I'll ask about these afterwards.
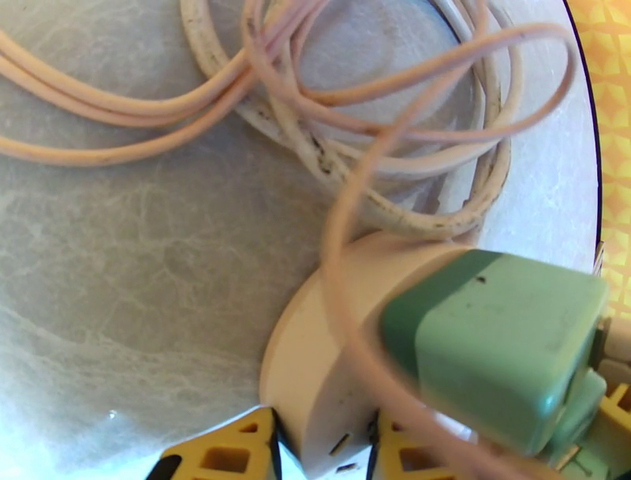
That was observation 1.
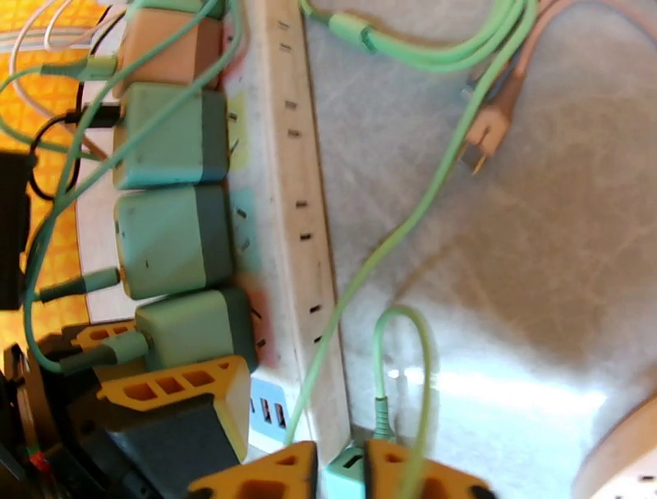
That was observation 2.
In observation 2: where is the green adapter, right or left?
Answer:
left
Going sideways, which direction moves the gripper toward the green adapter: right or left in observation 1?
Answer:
right
